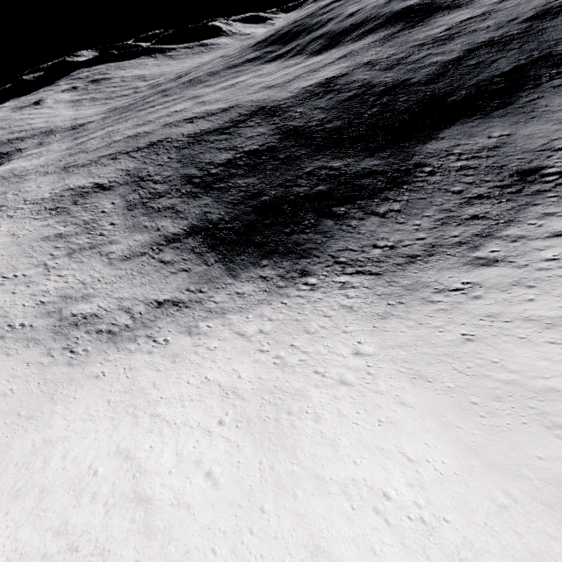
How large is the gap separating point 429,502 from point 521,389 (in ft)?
27.9

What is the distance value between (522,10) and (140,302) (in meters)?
90.1

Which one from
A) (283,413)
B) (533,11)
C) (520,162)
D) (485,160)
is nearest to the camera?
(283,413)

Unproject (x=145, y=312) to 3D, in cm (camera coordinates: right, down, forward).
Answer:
(-1586, 364, 3284)

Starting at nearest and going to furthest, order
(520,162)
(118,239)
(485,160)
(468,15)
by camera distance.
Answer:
1. (520,162)
2. (485,160)
3. (118,239)
4. (468,15)

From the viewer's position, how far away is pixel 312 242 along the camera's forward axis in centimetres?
3672

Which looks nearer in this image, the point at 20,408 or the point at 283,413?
the point at 283,413

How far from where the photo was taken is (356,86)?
62000 mm

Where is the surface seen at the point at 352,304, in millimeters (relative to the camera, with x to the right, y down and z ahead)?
(6940, 2257, 27250)

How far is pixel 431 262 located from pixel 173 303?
94.4 feet

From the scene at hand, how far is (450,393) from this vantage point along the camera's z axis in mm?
16281

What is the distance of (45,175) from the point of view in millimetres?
71438

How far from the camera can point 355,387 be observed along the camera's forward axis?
60.8 feet

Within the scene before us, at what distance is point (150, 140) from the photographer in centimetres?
7444

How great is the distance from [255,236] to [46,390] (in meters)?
28.4

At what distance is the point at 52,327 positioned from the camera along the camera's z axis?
3066 cm

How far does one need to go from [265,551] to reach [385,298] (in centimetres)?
2066

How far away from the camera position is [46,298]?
34219 millimetres

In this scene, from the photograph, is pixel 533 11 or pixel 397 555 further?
pixel 533 11

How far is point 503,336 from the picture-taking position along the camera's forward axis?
1864cm

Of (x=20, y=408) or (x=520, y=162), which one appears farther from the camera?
(x=520, y=162)

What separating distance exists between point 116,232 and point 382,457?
47819 mm

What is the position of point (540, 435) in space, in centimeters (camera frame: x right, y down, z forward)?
(1187, 709, 1286)
